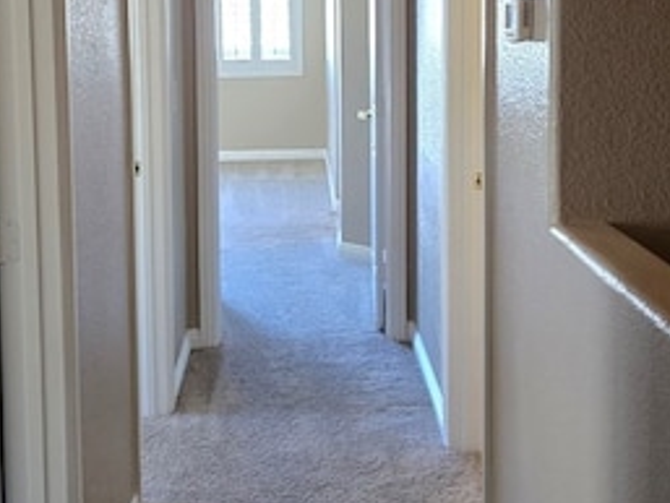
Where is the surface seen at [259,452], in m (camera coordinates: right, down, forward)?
(-0.24, 0.64, 3.69)

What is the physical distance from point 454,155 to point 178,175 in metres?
1.29

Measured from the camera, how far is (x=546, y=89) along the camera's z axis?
2102 mm

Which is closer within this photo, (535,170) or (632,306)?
(632,306)

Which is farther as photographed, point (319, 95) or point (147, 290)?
point (319, 95)

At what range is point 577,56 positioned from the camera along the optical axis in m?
1.98

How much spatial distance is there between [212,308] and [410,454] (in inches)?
52.8

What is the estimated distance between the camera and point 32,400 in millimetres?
2217

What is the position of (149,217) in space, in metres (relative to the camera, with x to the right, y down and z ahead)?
(-0.67, -0.13, 4.00)

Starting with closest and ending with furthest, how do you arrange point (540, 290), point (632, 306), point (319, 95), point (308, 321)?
1. point (632, 306)
2. point (540, 290)
3. point (308, 321)
4. point (319, 95)

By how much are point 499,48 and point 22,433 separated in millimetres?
1361

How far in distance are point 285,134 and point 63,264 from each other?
8.09 meters

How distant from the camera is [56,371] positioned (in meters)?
2.23

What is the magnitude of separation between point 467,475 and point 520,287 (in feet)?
4.03

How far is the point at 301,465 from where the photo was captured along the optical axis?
359cm

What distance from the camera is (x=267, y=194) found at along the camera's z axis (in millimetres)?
8405

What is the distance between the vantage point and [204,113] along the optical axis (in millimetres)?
4398

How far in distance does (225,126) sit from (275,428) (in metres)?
6.61

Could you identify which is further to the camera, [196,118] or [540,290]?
[196,118]

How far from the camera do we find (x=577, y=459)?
6.40 feet

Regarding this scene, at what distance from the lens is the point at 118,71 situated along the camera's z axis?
2.83 meters

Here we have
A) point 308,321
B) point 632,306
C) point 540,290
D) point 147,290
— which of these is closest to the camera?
point 632,306

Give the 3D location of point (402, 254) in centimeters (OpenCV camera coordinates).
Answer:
(29, 0, 465)
